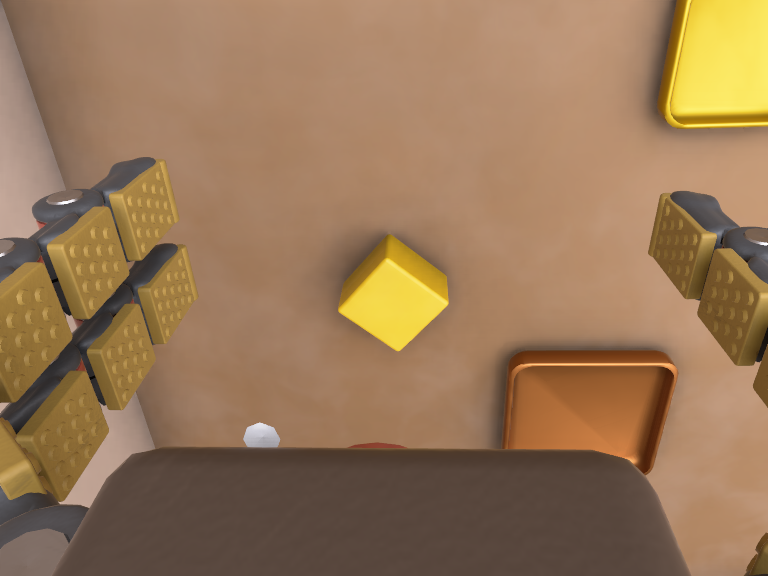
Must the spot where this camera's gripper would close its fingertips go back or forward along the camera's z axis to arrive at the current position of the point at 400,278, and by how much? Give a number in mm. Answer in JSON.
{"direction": "forward", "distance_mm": 112}

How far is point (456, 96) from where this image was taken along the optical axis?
262 millimetres

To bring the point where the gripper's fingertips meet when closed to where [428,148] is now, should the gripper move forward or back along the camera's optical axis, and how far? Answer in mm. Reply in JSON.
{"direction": "forward", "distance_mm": 107}

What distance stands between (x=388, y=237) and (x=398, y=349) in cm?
5.7

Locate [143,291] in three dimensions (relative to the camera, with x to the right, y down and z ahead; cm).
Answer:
(-6.2, 0.1, 15.2)

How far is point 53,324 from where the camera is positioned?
114mm

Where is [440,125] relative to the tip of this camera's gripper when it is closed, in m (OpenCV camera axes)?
(0.018, -0.057, 0.102)

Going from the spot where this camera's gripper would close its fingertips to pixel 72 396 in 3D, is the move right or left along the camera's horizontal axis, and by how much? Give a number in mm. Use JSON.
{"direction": "left", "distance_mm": 71}

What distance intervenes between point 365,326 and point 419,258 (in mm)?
44

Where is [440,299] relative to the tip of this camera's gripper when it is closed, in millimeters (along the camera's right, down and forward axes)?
(19, 23, 118)

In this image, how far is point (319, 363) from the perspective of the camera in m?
0.346

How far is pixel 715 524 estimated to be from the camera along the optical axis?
400mm

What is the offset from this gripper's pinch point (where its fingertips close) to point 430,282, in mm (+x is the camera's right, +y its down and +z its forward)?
(15, 15, 121)

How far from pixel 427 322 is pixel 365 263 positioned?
0.043 m

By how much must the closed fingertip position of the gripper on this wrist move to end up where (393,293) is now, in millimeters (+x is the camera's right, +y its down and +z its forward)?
(-3, 20, 117)

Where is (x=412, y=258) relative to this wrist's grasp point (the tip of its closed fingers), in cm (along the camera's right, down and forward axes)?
(0.6, 0.3, 12.7)

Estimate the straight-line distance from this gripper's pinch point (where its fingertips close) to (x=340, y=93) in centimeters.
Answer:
12.2

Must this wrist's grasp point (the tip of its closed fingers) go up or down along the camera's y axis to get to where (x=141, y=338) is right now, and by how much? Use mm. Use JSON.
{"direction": "down", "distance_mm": 30}

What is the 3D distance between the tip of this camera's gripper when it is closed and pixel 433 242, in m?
0.134

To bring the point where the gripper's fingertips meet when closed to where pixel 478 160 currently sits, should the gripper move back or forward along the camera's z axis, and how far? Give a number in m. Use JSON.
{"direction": "forward", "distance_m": 0.109}
